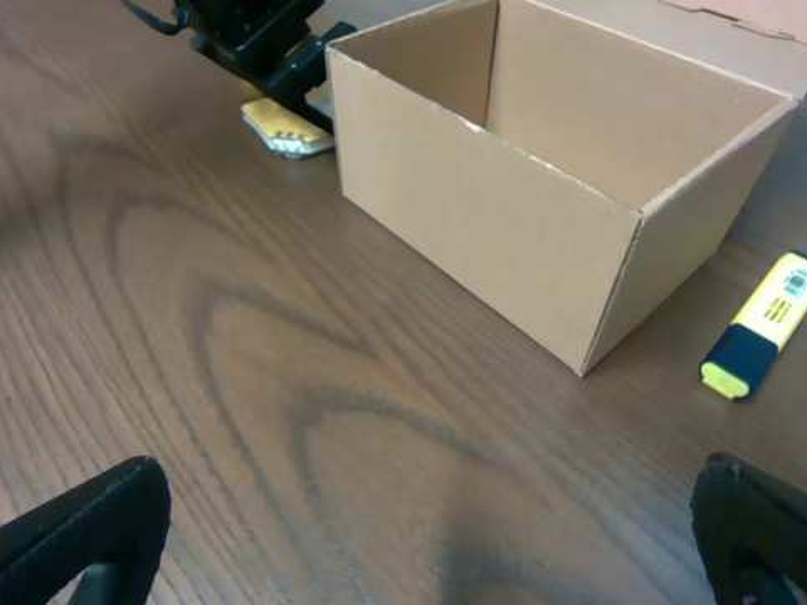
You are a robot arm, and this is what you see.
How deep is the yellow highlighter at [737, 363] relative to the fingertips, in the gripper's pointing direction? Around 5.8 in
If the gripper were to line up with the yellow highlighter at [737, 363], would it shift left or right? Right
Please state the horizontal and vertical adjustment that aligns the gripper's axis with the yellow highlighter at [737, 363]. Right: 5.7 in and down: 2.4 in
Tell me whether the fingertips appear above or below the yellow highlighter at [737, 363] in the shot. Below
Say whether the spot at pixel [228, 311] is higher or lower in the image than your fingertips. Higher
